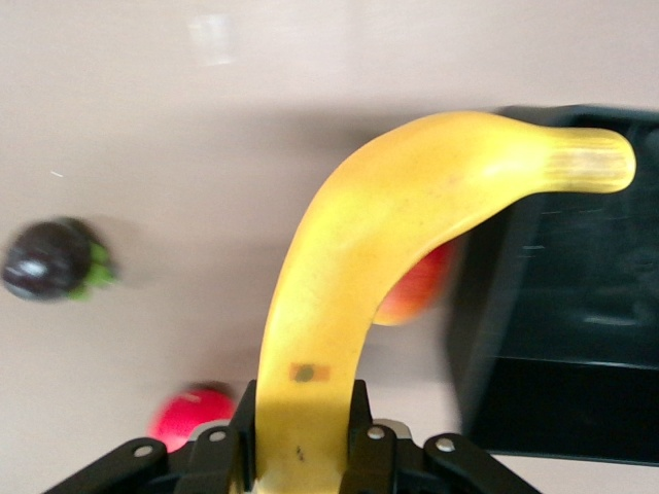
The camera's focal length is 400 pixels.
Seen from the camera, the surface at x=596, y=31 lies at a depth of 10.2 inches.
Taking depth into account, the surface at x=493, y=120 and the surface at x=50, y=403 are 19.7 inches apart.
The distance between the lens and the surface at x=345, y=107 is 11.1 inches.
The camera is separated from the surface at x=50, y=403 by 16.5 inches.
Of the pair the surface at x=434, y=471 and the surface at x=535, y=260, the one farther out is the surface at x=535, y=260.
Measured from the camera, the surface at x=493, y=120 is 4.7 inches away.
